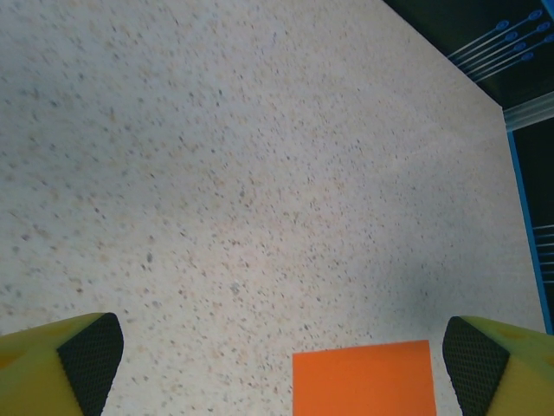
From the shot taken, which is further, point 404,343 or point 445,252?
point 445,252

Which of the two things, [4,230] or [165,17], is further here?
[165,17]

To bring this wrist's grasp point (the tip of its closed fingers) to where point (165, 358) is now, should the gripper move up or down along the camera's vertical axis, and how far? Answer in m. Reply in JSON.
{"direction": "down", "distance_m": 0.056}

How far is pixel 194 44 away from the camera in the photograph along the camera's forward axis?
26.4cm

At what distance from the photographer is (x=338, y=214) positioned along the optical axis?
32.5 cm

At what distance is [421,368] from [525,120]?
0.67 meters

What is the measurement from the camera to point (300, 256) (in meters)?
0.28

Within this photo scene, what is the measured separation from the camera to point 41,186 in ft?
0.60

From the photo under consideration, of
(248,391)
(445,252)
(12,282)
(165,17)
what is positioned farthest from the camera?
(445,252)

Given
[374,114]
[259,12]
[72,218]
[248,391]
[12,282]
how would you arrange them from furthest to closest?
[374,114] > [259,12] > [248,391] > [72,218] > [12,282]

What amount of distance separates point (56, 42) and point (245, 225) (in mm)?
168

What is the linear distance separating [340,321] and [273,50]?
0.26m

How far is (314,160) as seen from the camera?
0.32m

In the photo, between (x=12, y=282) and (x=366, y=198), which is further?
(x=366, y=198)

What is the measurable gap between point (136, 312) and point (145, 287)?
0.01m

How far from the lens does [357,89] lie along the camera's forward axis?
15.47 inches

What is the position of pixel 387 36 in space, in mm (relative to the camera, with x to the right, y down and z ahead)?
(156, -240, 471)

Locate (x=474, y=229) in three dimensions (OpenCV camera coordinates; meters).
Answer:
(0.301, 0.033, 0.508)

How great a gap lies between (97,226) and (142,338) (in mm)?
70

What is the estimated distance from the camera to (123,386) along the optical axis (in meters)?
0.18

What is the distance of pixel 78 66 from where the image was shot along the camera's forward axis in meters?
0.21

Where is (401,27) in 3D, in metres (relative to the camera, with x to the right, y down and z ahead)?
(0.188, -0.272, 0.505)

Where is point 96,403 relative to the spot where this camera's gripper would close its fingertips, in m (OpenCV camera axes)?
(-0.046, 0.014, -0.010)

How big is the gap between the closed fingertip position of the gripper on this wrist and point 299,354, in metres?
0.19

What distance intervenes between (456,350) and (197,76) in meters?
0.25

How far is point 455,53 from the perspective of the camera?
602 mm

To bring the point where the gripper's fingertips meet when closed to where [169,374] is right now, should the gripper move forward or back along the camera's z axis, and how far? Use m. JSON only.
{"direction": "forward", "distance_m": 0.107}
